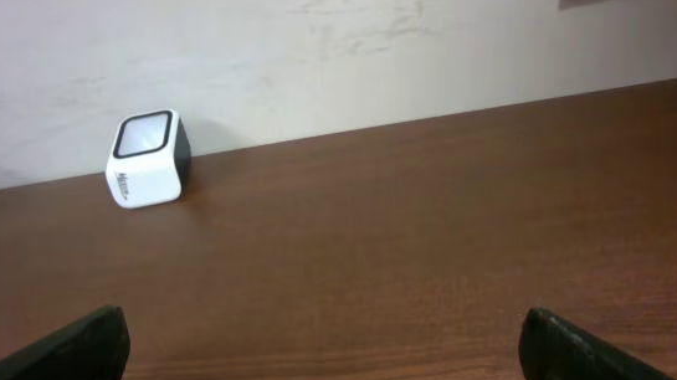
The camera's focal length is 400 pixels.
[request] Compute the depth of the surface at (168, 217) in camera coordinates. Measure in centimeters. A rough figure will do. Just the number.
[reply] 49
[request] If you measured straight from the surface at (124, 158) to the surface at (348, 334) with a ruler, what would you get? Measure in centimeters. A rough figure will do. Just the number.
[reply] 38
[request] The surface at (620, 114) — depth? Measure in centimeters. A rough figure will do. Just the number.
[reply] 54
